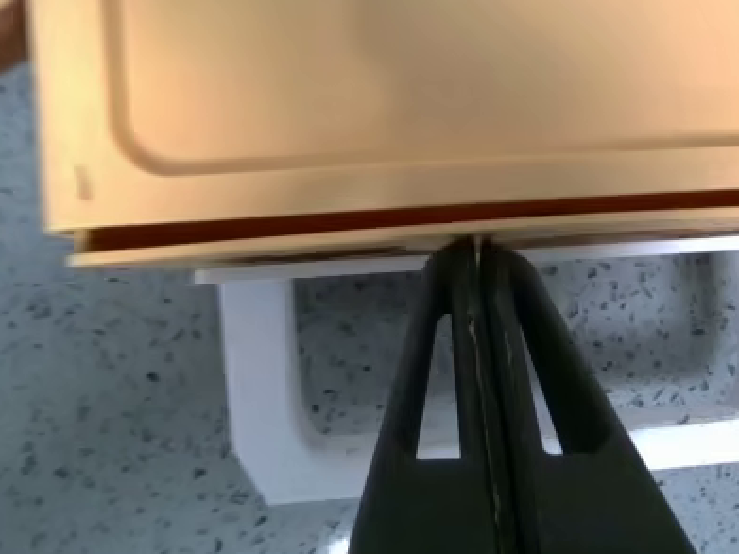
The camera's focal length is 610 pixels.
The range from the camera to the surface at (x=57, y=483) is 0.185 metres.
From where the picture was taken, the surface at (x=501, y=526) is about 0.068 metres away.
As the crow flies, the surface at (x=501, y=526) to the surface at (x=57, y=483) is 0.161 metres.
From the lens, the surface at (x=16, y=229) is about 0.186 metres away.
Measured from the camera, the surface at (x=643, y=72) is 0.110 metres away.
Relative to the camera, the surface at (x=562, y=207) sits at a depth of 0.108 metres.
The distance from the camera to the surface at (x=373, y=208) comes out to 0.106 metres.
In this image, the depth of the surface at (x=144, y=155) is roughly 0.108 metres.
